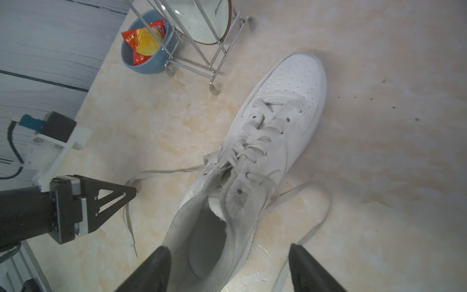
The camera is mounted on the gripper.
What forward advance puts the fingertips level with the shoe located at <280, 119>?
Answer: Around 4.5 in.
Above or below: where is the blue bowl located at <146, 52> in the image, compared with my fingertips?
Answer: Above.
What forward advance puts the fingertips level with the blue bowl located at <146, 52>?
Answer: Around 11.3 in.
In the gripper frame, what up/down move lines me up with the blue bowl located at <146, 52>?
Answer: 4.4 in up.
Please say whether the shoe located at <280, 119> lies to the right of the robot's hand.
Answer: Yep.
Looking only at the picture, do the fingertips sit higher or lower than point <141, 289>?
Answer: Higher.
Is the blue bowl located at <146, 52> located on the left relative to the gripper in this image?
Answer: Yep.
